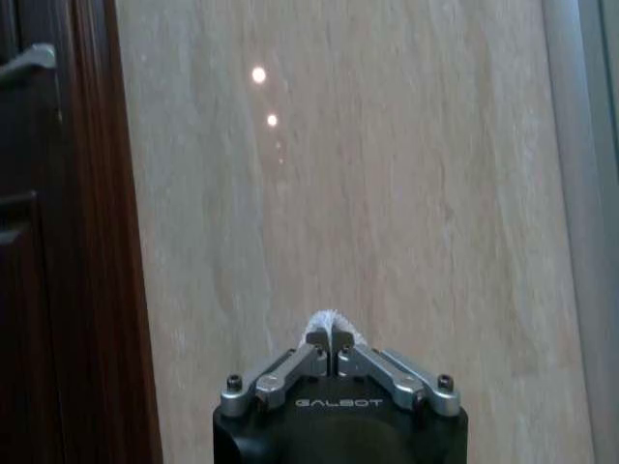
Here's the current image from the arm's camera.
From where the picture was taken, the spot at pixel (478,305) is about 13.8 in away.
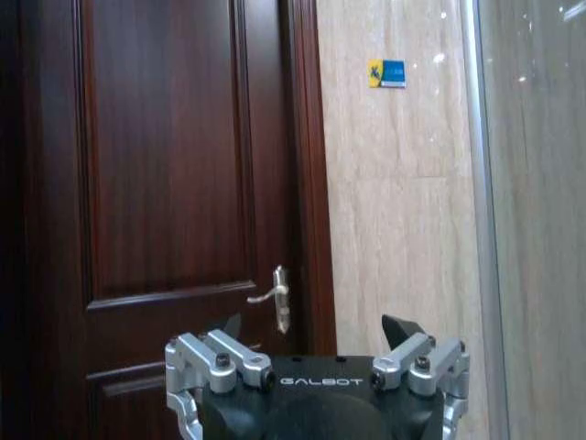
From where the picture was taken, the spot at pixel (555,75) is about 34.8 in away.
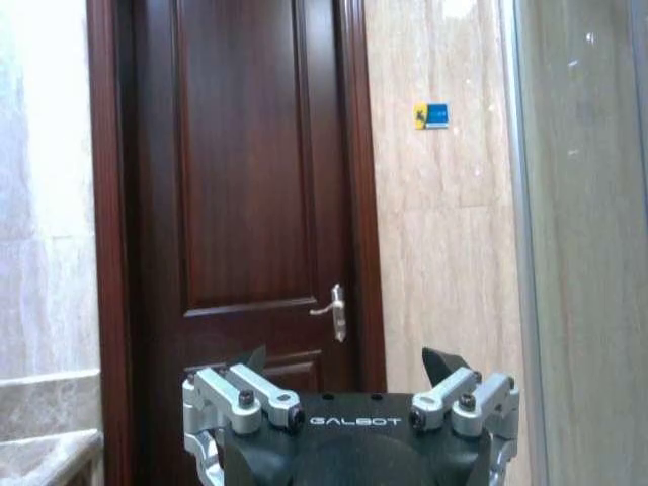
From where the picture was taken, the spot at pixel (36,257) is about 35.1 in away.
